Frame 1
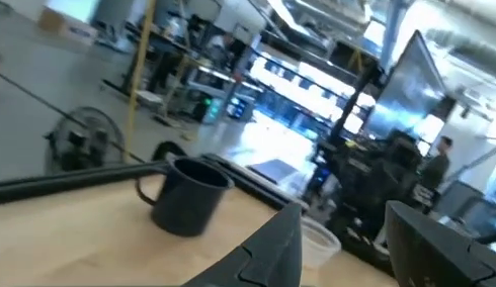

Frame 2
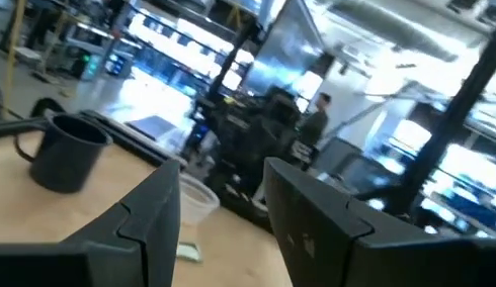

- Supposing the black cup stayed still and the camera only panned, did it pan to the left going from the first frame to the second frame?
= no
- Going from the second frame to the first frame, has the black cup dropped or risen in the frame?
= dropped
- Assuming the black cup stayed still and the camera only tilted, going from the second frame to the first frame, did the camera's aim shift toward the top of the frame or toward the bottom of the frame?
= toward the top of the frame
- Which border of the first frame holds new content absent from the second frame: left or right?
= left
